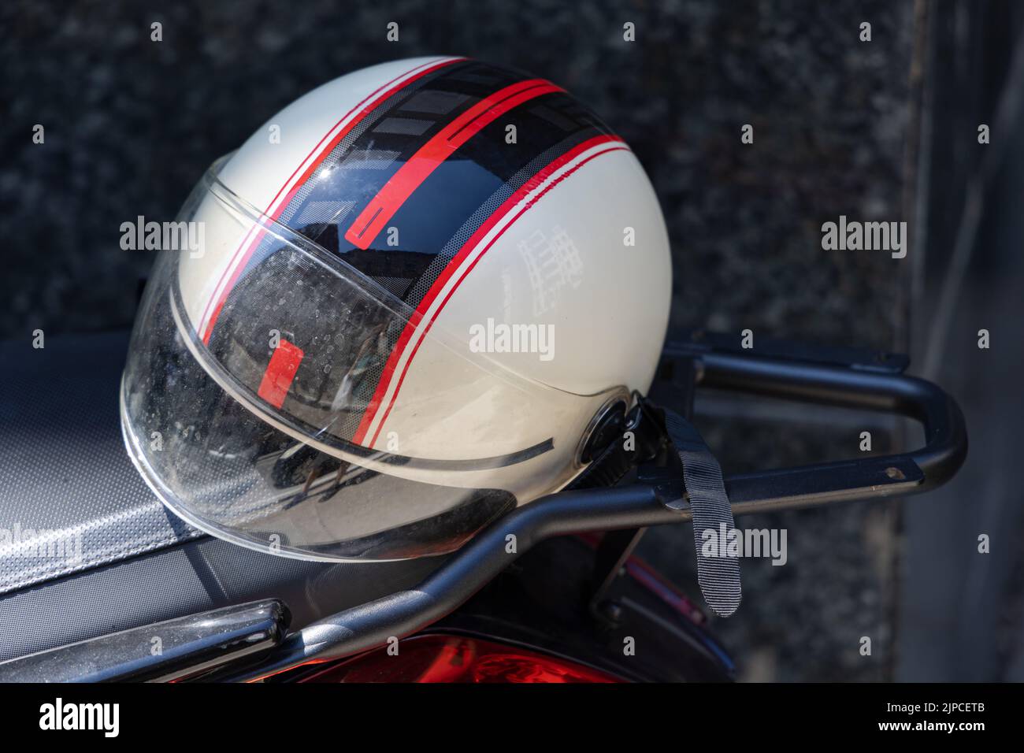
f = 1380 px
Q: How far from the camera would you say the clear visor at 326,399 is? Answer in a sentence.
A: The depth is 27.2 inches.
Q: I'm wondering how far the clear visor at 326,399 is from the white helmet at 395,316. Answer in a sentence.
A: The distance is about 2.2 inches.
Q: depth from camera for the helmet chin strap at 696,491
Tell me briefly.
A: About 26.9 inches from the camera.
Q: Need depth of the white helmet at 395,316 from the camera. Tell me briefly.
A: Looks like 27.1 inches.
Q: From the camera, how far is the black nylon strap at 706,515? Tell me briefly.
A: Roughly 26.6 inches from the viewpoint.
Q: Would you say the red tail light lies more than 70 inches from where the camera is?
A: No
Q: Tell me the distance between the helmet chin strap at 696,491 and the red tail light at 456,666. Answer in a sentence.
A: They're about 6.5 inches apart.
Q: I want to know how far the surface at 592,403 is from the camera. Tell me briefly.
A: Roughly 29.2 inches from the viewpoint.
